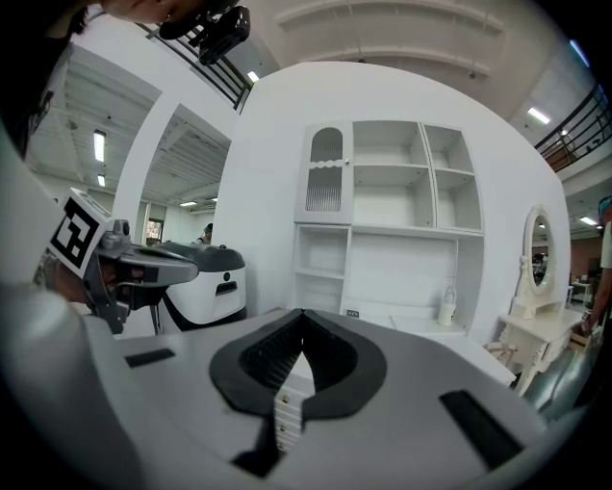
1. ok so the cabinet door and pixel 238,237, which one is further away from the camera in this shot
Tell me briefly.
Pixel 238,237, it's more distant.
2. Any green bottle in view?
nope
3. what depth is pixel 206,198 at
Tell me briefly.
Roughly 3.77 m.
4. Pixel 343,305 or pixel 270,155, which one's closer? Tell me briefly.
Pixel 343,305, it seems.
